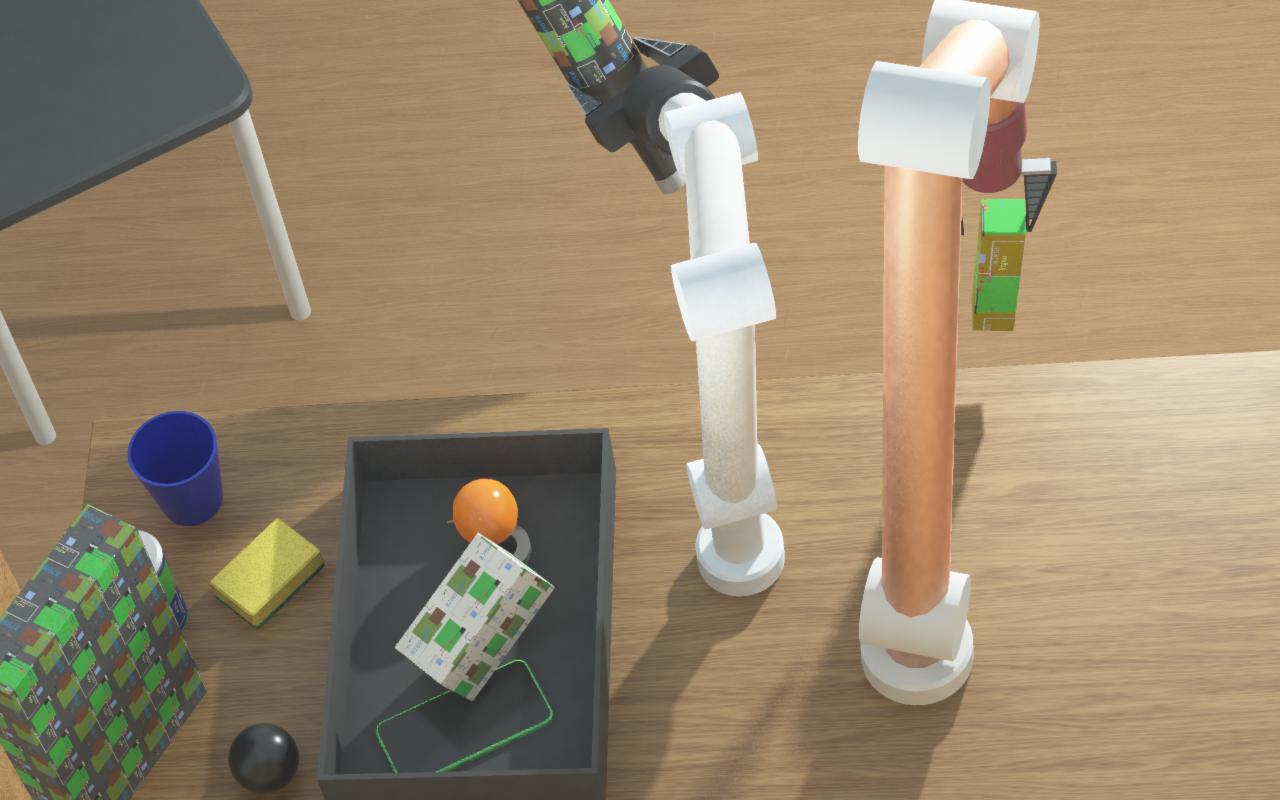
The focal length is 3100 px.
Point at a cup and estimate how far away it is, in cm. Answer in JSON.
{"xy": [179, 466], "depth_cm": 313.8}
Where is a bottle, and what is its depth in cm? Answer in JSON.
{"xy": [598, 62], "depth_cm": 303.1}
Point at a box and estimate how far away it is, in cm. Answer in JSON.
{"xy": [998, 264], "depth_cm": 297.3}
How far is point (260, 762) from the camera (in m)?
2.890
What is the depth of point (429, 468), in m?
3.105
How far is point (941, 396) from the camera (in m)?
2.629
